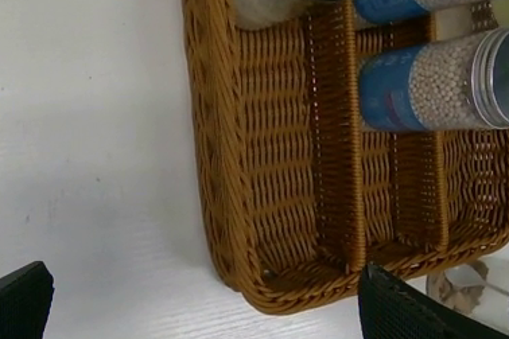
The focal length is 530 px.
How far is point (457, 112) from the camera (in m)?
0.320
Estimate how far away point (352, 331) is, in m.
0.468
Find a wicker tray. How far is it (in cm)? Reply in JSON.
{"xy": [310, 198], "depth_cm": 42.4}
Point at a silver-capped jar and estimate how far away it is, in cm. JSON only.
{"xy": [484, 81], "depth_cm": 29.4}
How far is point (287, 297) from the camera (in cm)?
35.3
